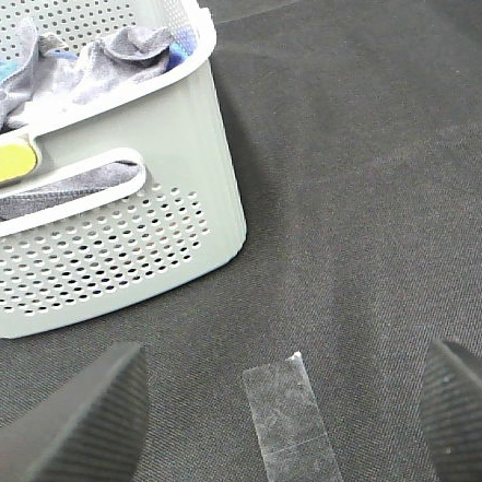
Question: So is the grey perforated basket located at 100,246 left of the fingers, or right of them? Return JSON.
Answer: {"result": "left"}

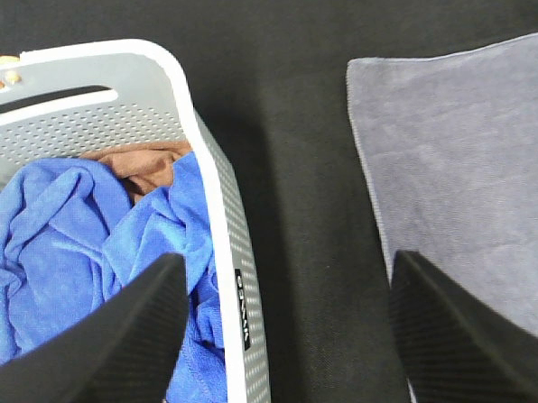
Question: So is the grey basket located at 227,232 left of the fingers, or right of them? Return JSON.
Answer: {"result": "left"}

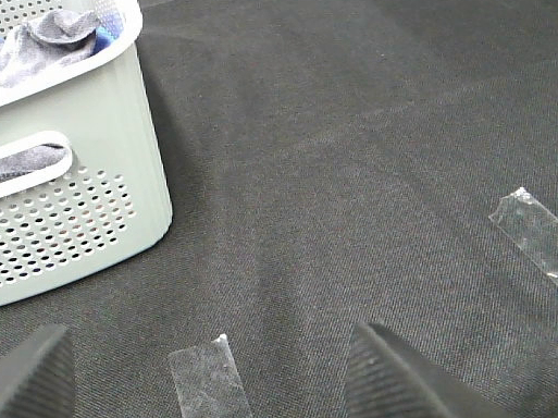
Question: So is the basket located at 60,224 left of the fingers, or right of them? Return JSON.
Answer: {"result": "left"}

